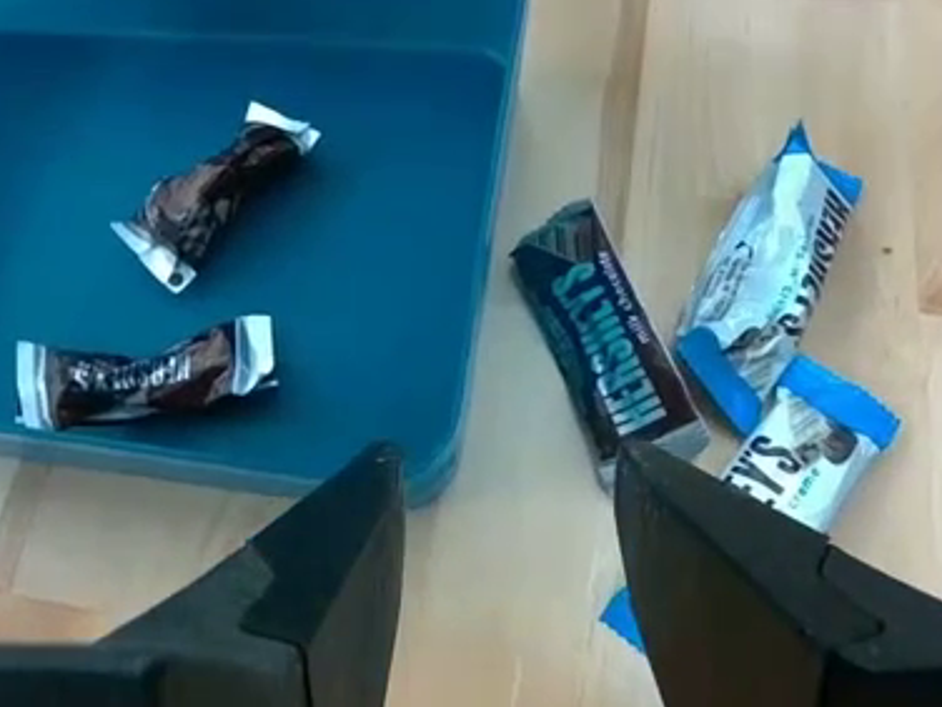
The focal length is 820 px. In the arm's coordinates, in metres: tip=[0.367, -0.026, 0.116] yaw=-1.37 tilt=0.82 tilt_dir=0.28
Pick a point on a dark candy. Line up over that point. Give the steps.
Dark candy: pixel (615, 344)
Where the gripper would land: (517, 608)
Error right in the image ≈ 0.030 m
Error up in the image ≈ 0.067 m
Image right, in the arm's axes = (cos(yaw), sin(yaw)) = (cos(-1.37), sin(-1.37)) = (0.199, -0.980)
Image up, in the arm's axes = (-sin(yaw), cos(yaw)) = (0.980, 0.199)
Move = error right × image right + error up × image up = 0.030 × (0.199, -0.980) + 0.067 × (0.980, 0.199) = (0.072, -0.016) m
Target = tip + move = (0.367, -0.026) + (0.072, -0.016) = (0.439, -0.042) m
Distance to move = √(0.072² + (-0.016)²) = 0.074 m
Lined up to begin with (within 0.02 m)? 0.074 ≥ 0.02, so no
